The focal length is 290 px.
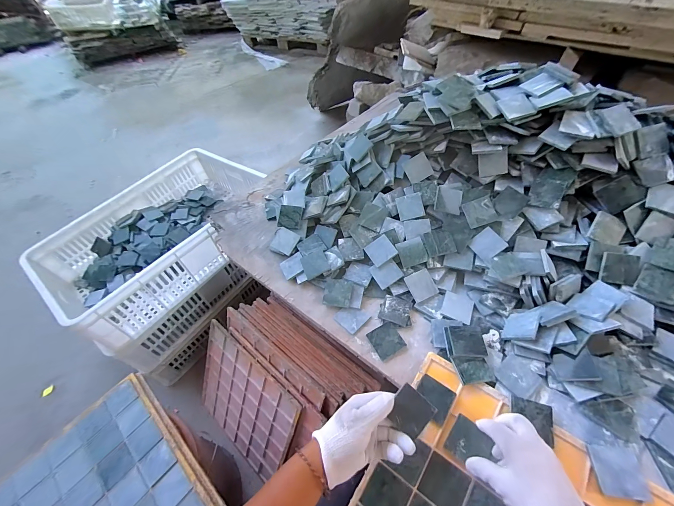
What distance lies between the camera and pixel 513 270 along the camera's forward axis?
0.471m

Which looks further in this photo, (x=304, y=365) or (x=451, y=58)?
(x=451, y=58)

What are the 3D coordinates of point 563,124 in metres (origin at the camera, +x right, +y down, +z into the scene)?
(0.368, -0.209, 0.467)

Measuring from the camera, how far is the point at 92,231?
812 mm

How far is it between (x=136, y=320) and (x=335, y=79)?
158.2cm

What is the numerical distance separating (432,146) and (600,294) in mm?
375

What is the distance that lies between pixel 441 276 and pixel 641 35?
763 mm

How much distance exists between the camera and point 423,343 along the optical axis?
18.63 inches

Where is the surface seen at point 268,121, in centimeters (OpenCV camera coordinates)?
(-48.8, -94.6, 206.7)

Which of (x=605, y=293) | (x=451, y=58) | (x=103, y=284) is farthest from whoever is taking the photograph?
(x=451, y=58)

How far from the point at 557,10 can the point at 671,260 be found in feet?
2.101

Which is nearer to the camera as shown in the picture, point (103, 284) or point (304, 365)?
point (304, 365)

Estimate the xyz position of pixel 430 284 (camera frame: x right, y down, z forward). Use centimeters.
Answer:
(16.7, 5.7, 51.6)

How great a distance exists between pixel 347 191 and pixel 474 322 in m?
0.343

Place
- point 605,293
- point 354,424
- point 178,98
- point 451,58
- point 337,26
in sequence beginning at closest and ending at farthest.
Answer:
point 354,424
point 605,293
point 451,58
point 337,26
point 178,98

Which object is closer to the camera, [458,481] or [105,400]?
[458,481]

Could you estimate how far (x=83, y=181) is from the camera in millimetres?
1376

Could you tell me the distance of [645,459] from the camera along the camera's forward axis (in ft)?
1.144

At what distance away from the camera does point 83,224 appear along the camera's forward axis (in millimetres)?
804

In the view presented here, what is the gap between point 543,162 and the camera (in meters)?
0.510

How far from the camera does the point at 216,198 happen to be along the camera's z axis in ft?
3.302

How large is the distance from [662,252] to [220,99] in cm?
236.2

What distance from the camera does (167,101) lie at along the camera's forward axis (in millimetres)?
1977
